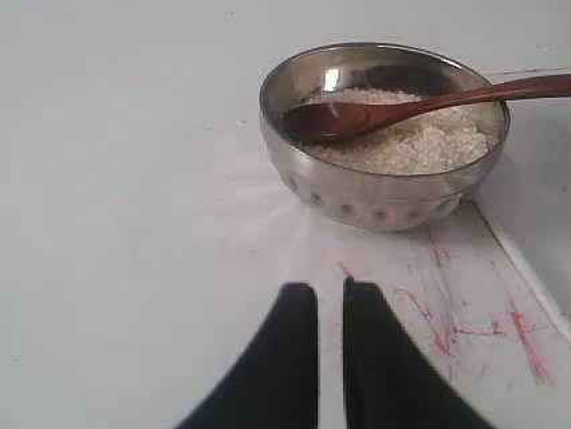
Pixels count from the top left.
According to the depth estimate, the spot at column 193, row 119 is 51.4 cm from the camera.
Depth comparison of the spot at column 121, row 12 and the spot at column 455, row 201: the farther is the spot at column 121, row 12.
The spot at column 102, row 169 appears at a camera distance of 46.9 cm.
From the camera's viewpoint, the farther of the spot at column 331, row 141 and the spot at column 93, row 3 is the spot at column 93, row 3.
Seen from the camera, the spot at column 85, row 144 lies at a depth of 49.1 cm.
